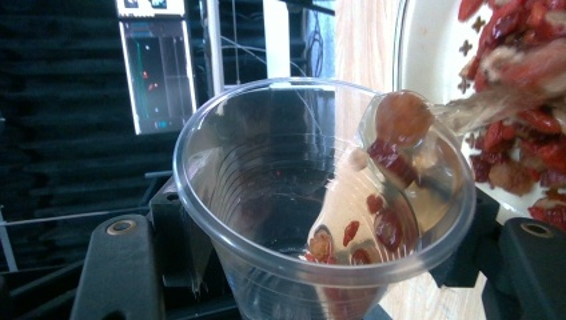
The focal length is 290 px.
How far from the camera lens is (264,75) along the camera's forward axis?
6.672ft

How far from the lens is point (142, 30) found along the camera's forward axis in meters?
1.643

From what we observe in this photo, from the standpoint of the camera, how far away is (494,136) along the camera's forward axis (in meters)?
0.122

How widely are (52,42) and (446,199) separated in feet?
7.905

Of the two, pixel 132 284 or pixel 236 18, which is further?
pixel 236 18

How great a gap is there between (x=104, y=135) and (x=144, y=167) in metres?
0.334

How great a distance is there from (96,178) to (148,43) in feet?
3.359

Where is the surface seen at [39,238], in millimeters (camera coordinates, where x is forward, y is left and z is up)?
(2035, 1726, -551)

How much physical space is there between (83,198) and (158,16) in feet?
4.411

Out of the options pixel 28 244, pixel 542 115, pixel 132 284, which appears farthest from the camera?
pixel 28 244

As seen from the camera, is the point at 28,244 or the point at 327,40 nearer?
the point at 327,40

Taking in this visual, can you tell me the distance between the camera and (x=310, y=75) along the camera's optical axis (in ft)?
6.926

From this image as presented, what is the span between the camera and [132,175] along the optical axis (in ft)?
6.722

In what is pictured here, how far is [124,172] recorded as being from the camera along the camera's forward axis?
2.038 metres

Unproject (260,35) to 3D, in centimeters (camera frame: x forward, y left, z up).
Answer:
(201.8, 15.5, 87.4)

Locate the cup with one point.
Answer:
[294,200]

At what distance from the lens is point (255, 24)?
2.000 meters

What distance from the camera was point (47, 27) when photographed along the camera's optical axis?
1.786 meters
